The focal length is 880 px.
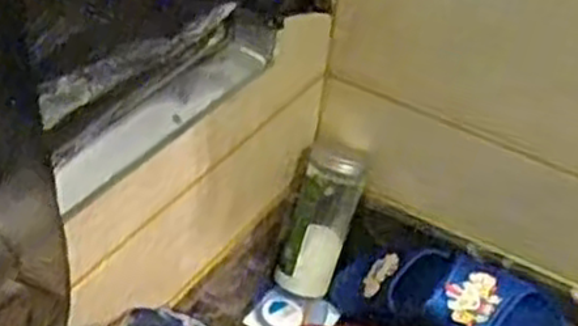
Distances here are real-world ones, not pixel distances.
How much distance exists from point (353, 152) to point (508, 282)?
0.681 feet

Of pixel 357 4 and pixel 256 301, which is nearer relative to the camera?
pixel 357 4

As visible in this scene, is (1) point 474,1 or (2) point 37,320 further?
(1) point 474,1

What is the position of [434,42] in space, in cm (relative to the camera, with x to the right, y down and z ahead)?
(13.3, -11.1, 82.7)

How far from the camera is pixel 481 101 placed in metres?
0.832

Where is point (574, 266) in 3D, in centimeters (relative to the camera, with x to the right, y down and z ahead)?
(26.6, 9.7, 85.0)

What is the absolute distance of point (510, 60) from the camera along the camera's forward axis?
2.638 feet

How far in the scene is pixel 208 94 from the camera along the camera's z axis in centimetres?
62.1

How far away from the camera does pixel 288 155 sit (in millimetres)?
922

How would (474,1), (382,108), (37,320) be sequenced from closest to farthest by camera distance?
(37,320), (474,1), (382,108)

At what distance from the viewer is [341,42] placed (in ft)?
2.813

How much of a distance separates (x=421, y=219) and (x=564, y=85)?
0.201 m

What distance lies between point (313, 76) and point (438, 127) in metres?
0.131

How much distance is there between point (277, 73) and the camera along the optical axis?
0.875 m

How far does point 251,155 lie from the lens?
917 millimetres

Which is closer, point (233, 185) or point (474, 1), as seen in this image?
point (474, 1)

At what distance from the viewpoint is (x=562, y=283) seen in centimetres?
86.6

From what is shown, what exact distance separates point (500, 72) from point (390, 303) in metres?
0.234

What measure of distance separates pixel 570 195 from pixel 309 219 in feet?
0.840

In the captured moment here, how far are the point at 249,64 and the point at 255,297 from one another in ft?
1.104

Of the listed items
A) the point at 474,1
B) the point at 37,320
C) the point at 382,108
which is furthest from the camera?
the point at 382,108

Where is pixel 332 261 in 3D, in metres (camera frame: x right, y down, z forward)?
(0.045, 0.102, 0.927)

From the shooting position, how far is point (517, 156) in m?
0.836
